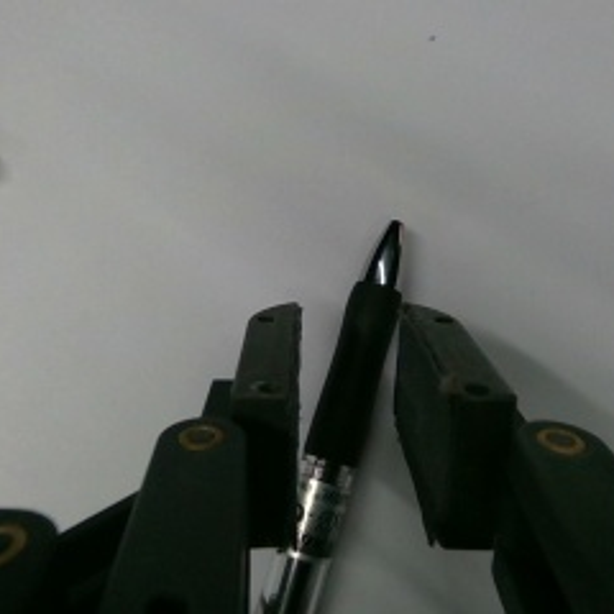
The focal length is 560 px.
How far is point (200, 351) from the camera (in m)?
0.133
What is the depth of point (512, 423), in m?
0.071
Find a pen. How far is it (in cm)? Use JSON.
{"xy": [328, 454], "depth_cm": 11.3}
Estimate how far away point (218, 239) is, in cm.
13.9
